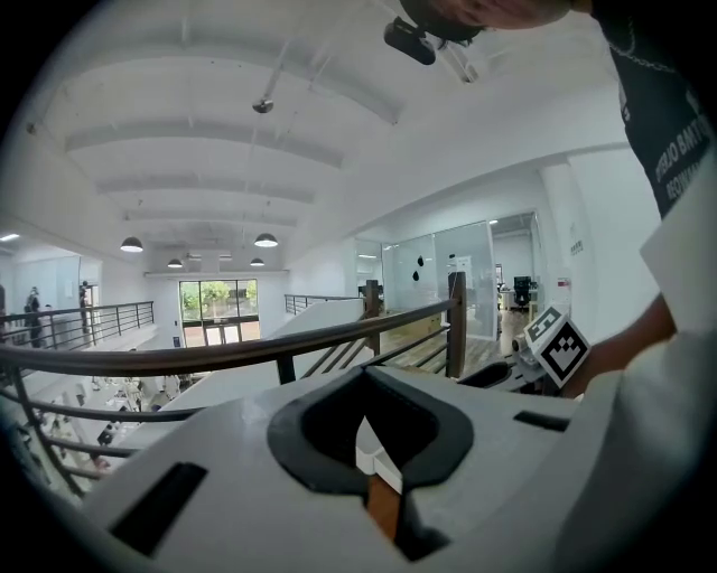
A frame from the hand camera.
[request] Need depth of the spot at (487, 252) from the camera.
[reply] 2.881 meters, roughly.
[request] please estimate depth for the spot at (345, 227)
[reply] It's 3.151 meters away.
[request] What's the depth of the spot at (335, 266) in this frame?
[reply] 3.994 meters from the camera.
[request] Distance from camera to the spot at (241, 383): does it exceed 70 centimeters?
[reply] Yes
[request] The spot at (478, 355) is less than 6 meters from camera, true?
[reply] Yes
